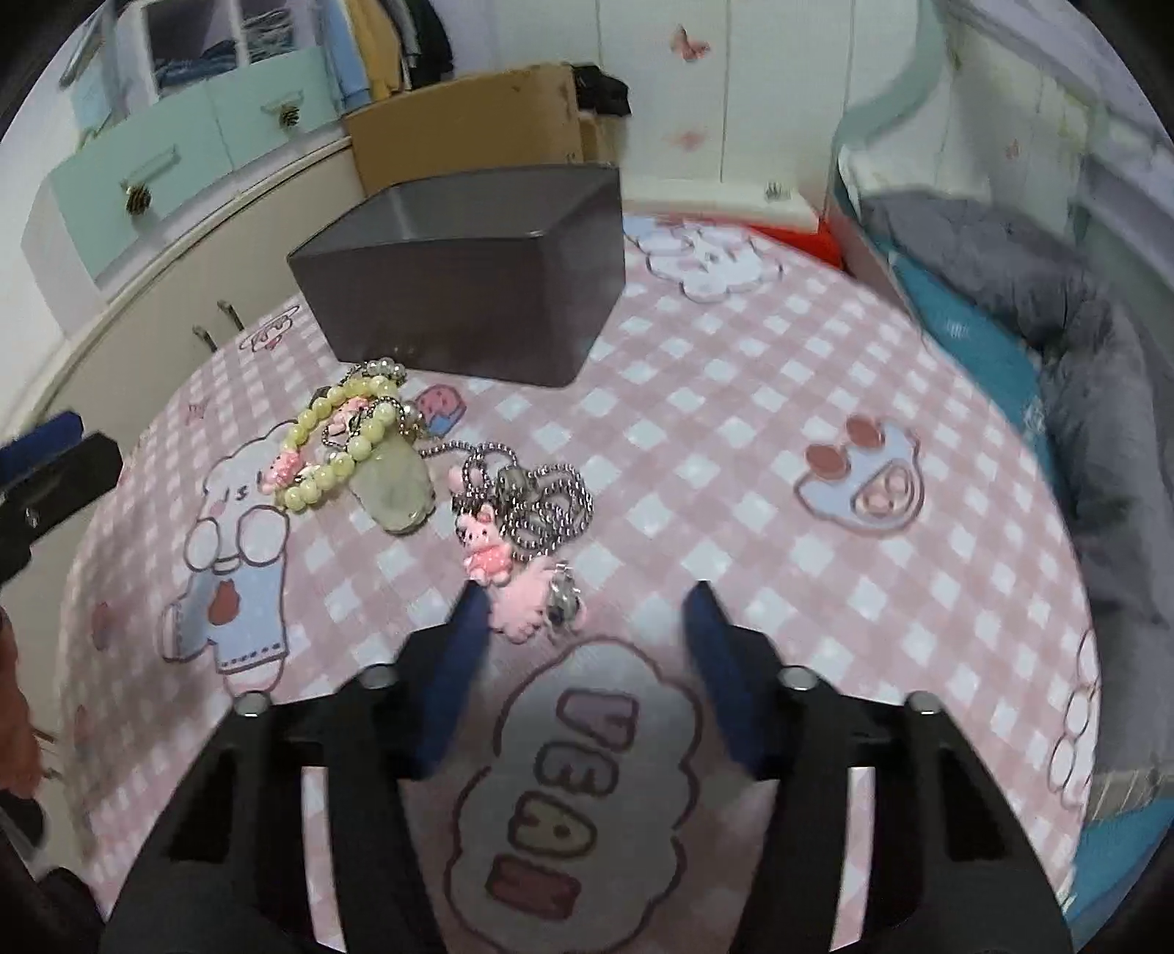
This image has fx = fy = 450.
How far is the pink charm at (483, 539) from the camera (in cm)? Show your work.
Real size ≈ 2.3 cm
Edges: (478, 511), (493, 583)
Size in the image = sqrt((493 - 478)^2 + (583 - 511)^2) = 74 px
Distance from the camera = focal length * real size / size in the image = 450 * 2.3 / 74 = 14.0 cm
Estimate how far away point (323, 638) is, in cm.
12.6
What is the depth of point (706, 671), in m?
0.10
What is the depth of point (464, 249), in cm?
13.9
